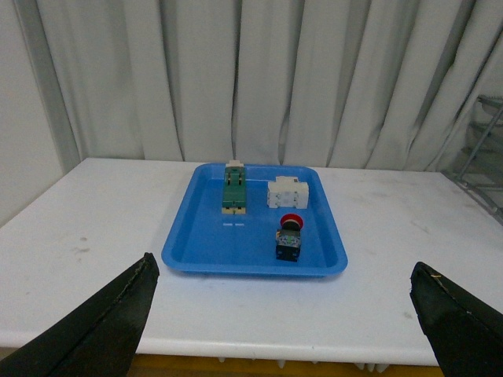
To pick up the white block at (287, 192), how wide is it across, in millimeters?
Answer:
76 millimeters
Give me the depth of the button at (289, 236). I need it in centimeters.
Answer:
47.7 centimeters
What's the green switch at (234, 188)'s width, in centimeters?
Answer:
4.2 centimeters
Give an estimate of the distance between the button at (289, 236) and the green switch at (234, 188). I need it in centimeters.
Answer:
16.6 centimeters
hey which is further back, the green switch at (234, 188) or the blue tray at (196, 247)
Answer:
The green switch
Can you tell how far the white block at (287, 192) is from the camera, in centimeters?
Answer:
58.7 centimeters
